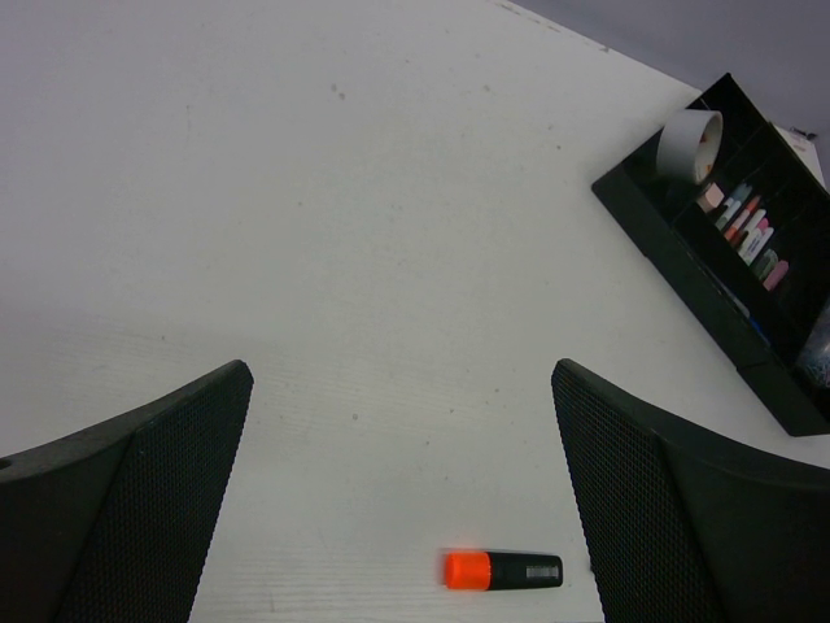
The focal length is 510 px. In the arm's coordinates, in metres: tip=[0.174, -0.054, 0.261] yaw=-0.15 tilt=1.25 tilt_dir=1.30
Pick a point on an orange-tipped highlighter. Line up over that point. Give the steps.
Orange-tipped highlighter: pixel (505, 569)
Spot straight below the gripper: (282, 472)
Error right in the image ≈ 0.174 m
Error up in the image ≈ -0.068 m
Image right, in the arm's axes = (cos(yaw), sin(yaw)) = (cos(-0.15), sin(-0.15)) = (0.989, -0.149)
Image up, in the arm's axes = (-sin(yaw), cos(yaw)) = (0.149, 0.989)
Move = error right × image right + error up × image up = 0.174 × (0.989, -0.149) + (-0.068) × (0.149, 0.989) = (0.162, -0.093) m
Goal = tip + move = (0.174, -0.054) + (0.162, -0.093) = (0.336, -0.147) m
Length of the move = √(0.162² + (-0.093)²) = 0.187 m
Already lined up (within 0.02 m)? 0.187 ≥ 0.02, so no
